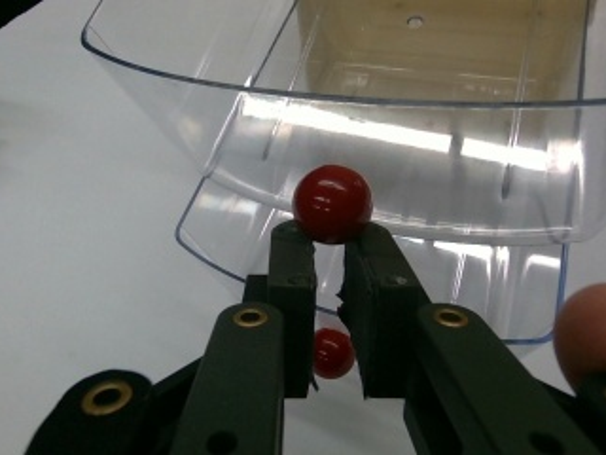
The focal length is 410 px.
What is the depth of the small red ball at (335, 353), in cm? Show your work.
True span ≈ 1.4 cm
Edges: (335, 330), (335, 378)
Span in pixels = 378 - 330 = 48 px
Depth = focal length × true span / span in pixels = 410 × 1.4 / 48 = 12.0 cm
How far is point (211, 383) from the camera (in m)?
0.056
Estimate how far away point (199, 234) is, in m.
0.224
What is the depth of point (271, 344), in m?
0.065
